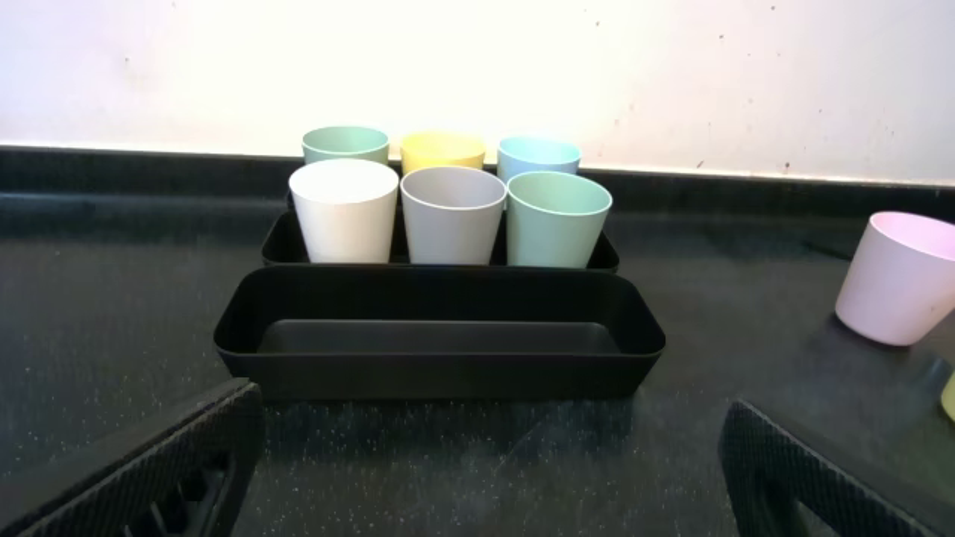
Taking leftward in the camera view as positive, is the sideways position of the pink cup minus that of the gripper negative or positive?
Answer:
negative
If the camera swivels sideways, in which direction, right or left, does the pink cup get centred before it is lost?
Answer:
right
